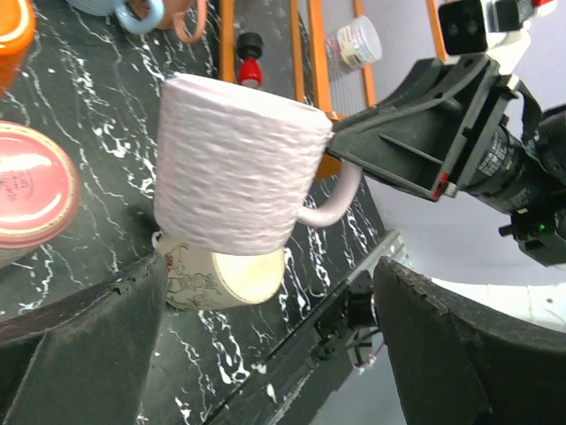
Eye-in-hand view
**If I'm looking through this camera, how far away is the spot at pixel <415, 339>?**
around 105 millimeters

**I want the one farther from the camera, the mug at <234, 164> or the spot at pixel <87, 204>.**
the spot at pixel <87, 204>

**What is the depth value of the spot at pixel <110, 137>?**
around 421 millimeters

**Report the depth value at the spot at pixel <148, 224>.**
around 430 millimeters

